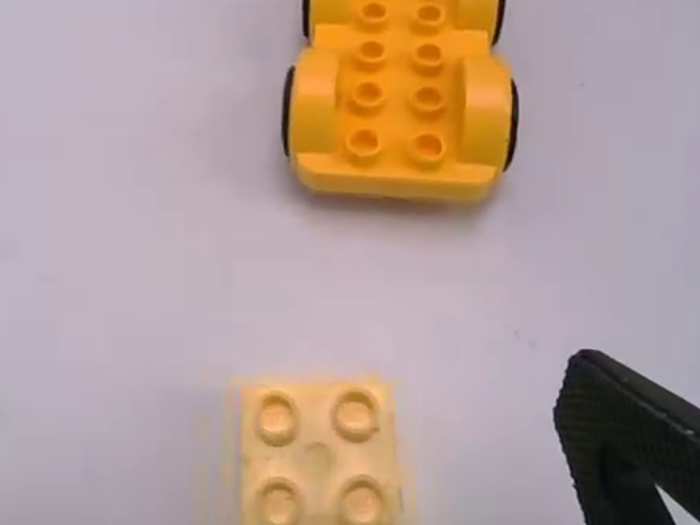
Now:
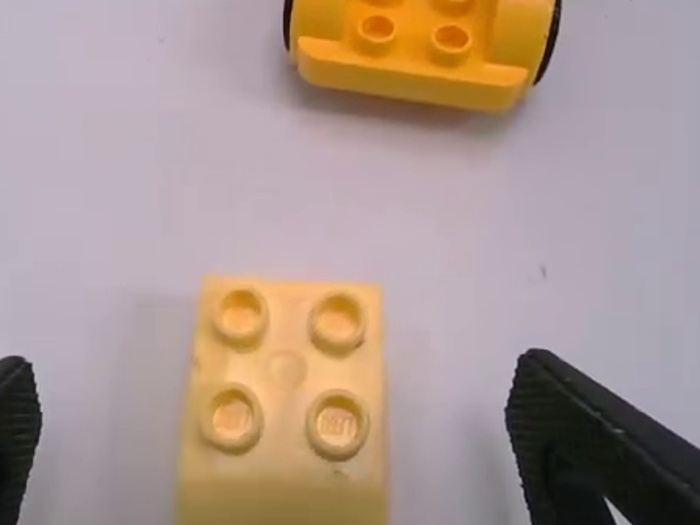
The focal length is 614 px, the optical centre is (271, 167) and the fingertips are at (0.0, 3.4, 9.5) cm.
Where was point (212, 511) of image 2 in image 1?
out of view
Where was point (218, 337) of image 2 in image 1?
[259, 437]
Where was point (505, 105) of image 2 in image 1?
[480, 195]
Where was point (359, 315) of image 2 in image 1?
[372, 406]
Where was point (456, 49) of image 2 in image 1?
[433, 157]
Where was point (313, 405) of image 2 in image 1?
[342, 489]
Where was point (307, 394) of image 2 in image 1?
[336, 480]
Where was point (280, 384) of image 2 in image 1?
[313, 474]
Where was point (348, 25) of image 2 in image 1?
[339, 140]
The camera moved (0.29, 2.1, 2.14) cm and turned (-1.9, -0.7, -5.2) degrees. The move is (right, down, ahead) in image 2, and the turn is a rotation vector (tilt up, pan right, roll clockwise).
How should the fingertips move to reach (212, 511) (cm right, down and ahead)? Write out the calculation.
Same point in image 1: out of view, so can't triangulate
Depth by eye ≈ 9.0 cm
Right of the camera = (x - centre x) × depth / focal length = (212 - 271) × 9.0 / 614 = -0.9 cm
Down from the camera = (y - centre y) × depth / focal length = (511 - 167) × 9.0 / 614 = 5.0 cm
Offset = (right, down, depth) - fingertips = (-0.9, 5.0, 9.0) - (0.0, 3.4, 9.5) = (-0.9, 1.6, -0.5) cm
Between the fingers? maybe
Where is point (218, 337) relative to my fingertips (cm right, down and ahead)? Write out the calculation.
Same point in image 1: (259, 437)
Lens distortion: small
Without the rotation = (259, 437) rotated by (1.9, 0.7, 5.2) degrees = (243, 411)
Shift in y = 411 - 337 = 74 px
Pixels from centre = 411 - 167 = 244 px
Depth = (focal length × move down - pixels from centre × move ahead) / shift = (614 × 2.1 - 244 × 2.14) / 74 = (1289.4 - 522.16) / 74 = 767.24 / 74 = 10.4 cm
Right of the camera = (x - centre x) × depth / focal length = (218 - 271) × 10.4 / 614 = -0.9 cm
Down from the camera = (y - centre y) × depth / focal length = (337 - 167) × 10.4 / 614 = 2.9 cm
Offset = (right, down, depth) - fingertips = (-0.9, 2.9, 10.4) - (0.0, 3.4, 9.5) = (-0.9, -0.5, 0.9) cm
Between the fingers? maybe
